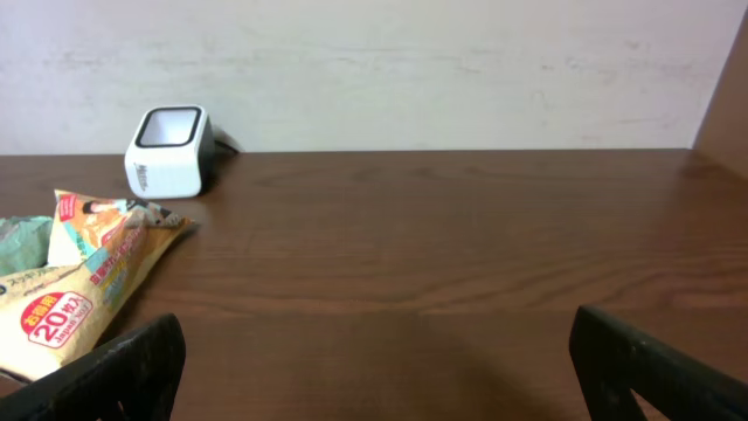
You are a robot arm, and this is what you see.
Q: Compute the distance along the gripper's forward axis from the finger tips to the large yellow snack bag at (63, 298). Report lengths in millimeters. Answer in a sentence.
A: The forward offset of the large yellow snack bag from the gripper's fingertips along the tool axis is 140mm.
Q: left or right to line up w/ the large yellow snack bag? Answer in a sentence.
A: Horizontally, the large yellow snack bag is offset from the gripper to the left.
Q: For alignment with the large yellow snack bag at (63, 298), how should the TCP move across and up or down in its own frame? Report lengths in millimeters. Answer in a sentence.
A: To line the gripper up with the large yellow snack bag at (63, 298) in its own frame, it should move 217mm to the left and 96mm down.
